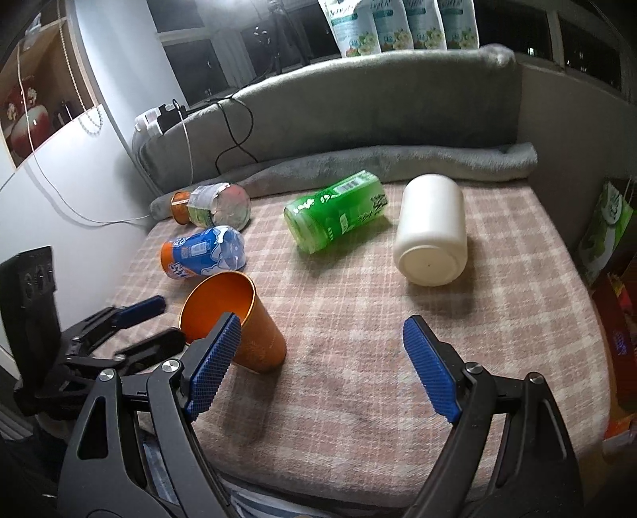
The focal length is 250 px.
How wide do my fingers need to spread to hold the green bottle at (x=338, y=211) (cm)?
Probably around 5.8 centimetres.
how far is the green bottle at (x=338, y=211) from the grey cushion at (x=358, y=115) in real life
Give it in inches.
I get 7.4 inches.
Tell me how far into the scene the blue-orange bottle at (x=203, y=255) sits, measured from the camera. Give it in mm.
I'd estimate 284 millimetres.
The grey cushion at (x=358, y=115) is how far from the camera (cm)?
That's 34.5 centimetres.
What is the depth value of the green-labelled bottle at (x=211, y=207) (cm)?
Depth: 33.3 centimetres.
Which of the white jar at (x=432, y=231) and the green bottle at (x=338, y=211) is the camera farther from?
Probably the green bottle.
